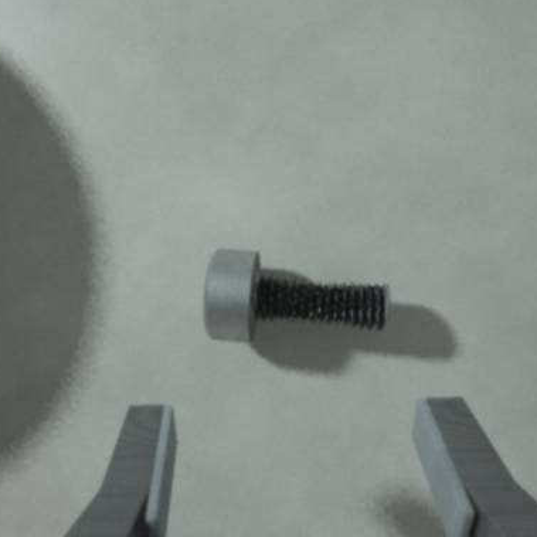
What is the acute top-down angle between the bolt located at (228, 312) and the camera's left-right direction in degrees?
4°

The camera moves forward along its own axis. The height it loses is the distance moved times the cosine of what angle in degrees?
7°

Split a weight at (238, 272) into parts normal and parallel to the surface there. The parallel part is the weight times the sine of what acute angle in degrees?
36°

